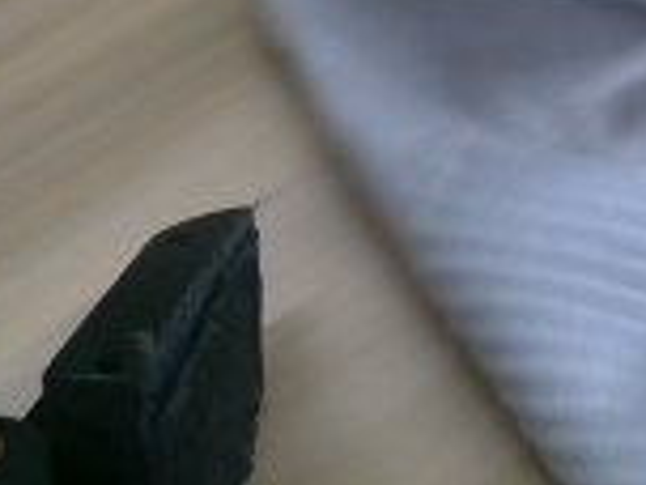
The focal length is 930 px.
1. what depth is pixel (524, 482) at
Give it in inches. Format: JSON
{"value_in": 4}
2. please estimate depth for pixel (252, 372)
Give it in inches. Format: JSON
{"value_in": 4}
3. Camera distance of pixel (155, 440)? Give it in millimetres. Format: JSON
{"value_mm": 68}
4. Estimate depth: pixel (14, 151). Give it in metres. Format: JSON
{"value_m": 0.13}
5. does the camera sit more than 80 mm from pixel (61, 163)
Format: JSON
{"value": true}
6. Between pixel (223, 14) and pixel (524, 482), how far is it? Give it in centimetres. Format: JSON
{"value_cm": 8}
